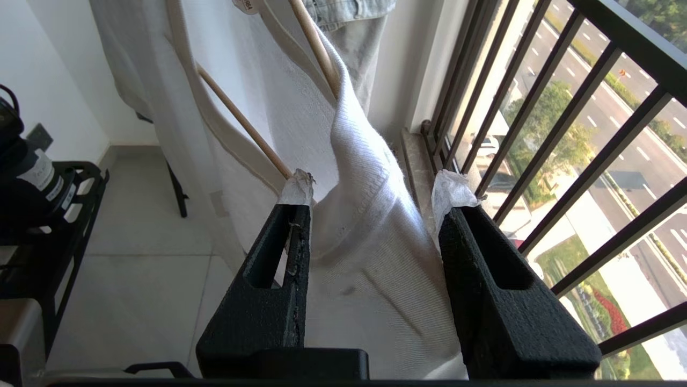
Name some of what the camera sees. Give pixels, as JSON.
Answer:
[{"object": "black shelf", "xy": [63, 247]}]

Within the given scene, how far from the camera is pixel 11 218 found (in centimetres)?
39.7

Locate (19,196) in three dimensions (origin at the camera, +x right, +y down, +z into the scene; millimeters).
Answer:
(-369, 4, 385)

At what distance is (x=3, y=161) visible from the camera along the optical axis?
0.372 m

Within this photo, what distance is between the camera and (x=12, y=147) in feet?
1.256

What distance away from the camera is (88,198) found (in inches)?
17.60

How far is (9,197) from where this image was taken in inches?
15.02

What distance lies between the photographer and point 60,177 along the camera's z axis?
0.431 m

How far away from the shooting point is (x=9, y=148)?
380 mm

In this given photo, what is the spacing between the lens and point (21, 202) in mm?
389
